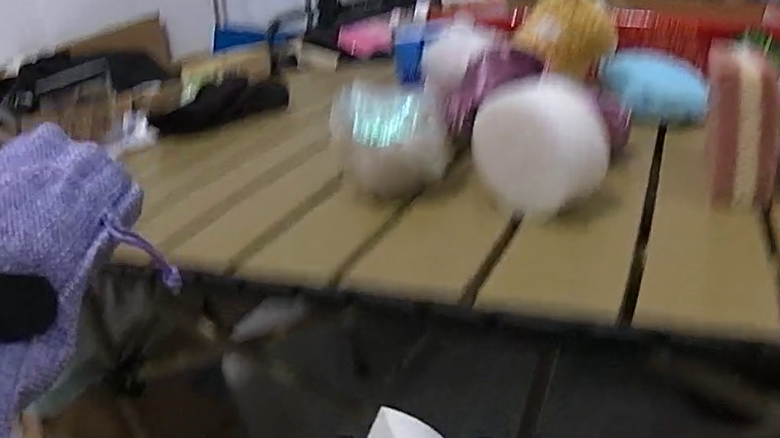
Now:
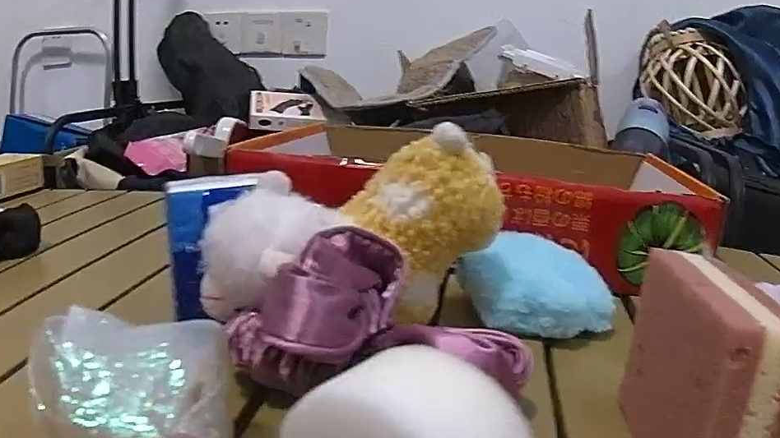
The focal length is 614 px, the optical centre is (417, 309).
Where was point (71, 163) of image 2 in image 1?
[290, 55]
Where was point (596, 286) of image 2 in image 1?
[693, 84]
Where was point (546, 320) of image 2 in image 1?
[657, 109]
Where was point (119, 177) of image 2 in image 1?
[337, 59]
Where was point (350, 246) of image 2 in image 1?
[510, 58]
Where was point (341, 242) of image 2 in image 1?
[504, 55]
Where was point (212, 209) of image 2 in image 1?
[424, 48]
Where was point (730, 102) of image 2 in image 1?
out of view
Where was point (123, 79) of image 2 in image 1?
out of view
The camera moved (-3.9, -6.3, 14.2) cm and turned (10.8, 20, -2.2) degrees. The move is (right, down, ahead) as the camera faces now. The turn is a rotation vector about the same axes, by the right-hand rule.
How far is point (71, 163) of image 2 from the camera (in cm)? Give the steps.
Match in image 1: (290, 55)
Lens distortion: too large to triangulate
Depth ≈ 72.5 cm
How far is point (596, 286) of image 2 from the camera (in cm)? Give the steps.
Match in image 1: (693, 84)
Lens distortion: too large to triangulate
Depth ≈ 31.6 cm
